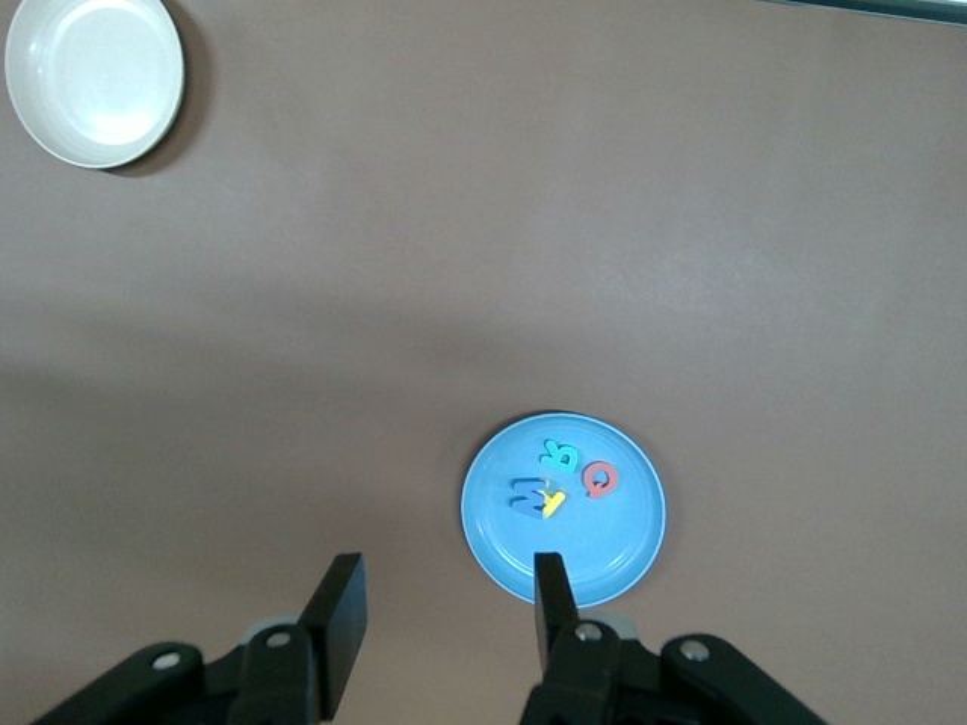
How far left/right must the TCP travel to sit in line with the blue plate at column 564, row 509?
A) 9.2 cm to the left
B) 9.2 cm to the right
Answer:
B) 9.2 cm to the right
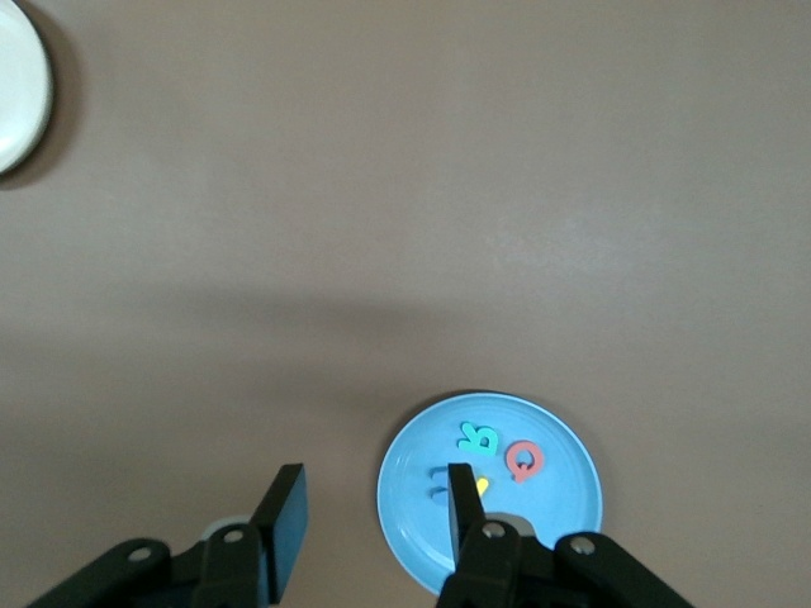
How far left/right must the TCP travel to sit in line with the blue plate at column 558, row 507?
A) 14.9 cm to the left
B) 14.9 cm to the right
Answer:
B) 14.9 cm to the right
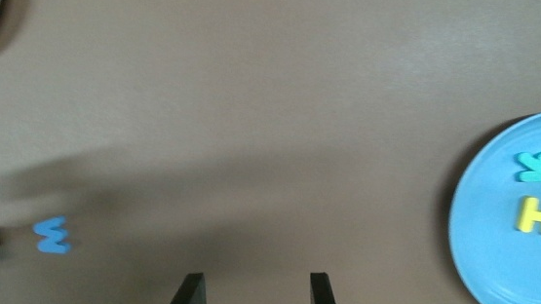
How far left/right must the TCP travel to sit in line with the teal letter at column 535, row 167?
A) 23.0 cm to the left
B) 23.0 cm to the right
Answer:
B) 23.0 cm to the right
